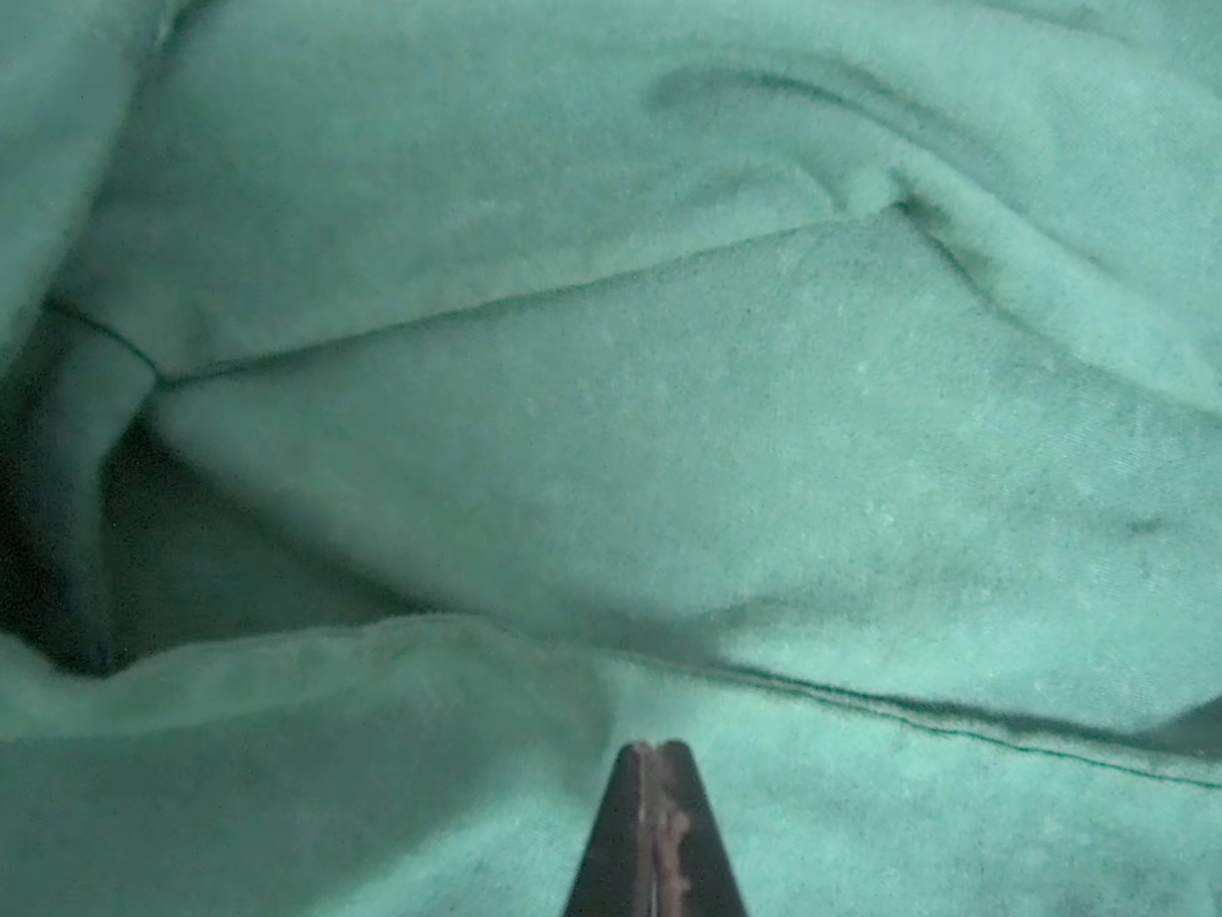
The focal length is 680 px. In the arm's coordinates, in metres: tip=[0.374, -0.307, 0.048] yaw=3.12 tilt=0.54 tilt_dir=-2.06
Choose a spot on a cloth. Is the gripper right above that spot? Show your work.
Cloth: pixel (835, 290)
Going straight down, the gripper lands at: (612, 713)
Offset right in the picture ≈ 0.042 m
Offset up in the picture ≈ 0.071 m
Picture right, in the arm's axes = (cos(yaw), sin(yaw)) = (cos(3.12), sin(3.12)) = (-1.000, 0.022)
Picture up, in the arm's axes = (-sin(yaw), cos(yaw)) = (-0.022, -1.000)
Move = offset right × picture right + offset up × picture up = 0.042 × (-1.000, 0.022) + 0.071 × (-0.022, -1.000) = (-0.044, -0.070) m
Goal = tip + move = (0.374, -0.307) + (-0.044, -0.070) = (0.330, -0.377) m
Distance to move = √((-0.044)² + (-0.070)²) = 0.083 m
Lined up (within 0.02 m)? 0.083 ≥ 0.02, so no
